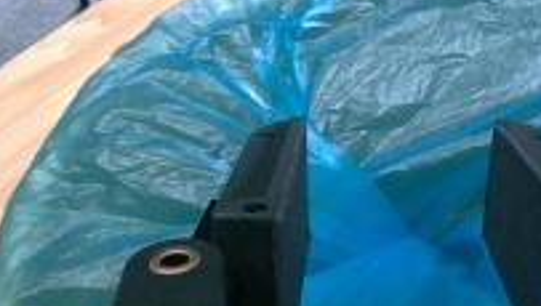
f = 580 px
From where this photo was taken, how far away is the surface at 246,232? 0.07 m
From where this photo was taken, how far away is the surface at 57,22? 1.48 m
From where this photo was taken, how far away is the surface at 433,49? 0.18 m
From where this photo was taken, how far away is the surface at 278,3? 0.19 m
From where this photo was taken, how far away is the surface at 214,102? 0.16 m
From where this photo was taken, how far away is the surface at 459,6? 0.18 m
